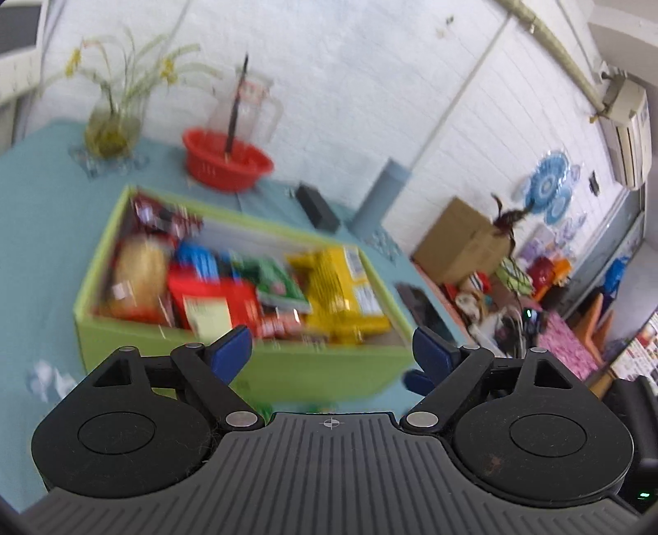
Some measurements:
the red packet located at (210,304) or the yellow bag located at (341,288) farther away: The yellow bag
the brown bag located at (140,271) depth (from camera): 7 in
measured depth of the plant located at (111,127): 15 in
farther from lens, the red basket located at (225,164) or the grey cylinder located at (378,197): The grey cylinder
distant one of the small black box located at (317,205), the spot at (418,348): The small black box located at (317,205)
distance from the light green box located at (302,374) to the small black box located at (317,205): 17 in
